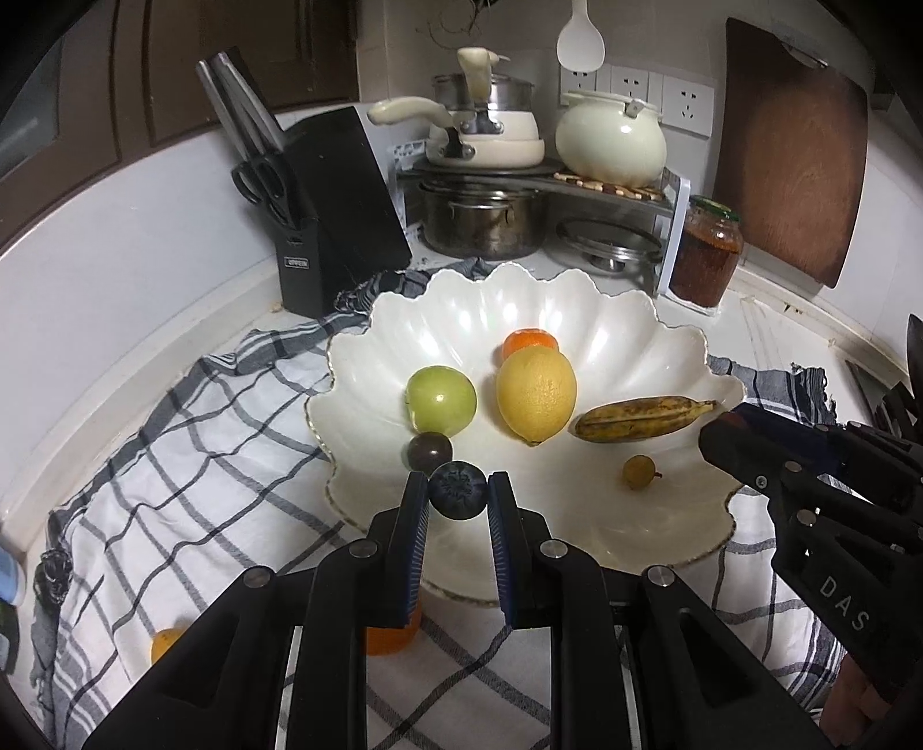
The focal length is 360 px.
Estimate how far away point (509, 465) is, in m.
0.229
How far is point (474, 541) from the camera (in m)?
0.189
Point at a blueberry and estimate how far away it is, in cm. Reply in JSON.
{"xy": [456, 485], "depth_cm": 11.7}
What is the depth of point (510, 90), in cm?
34.0
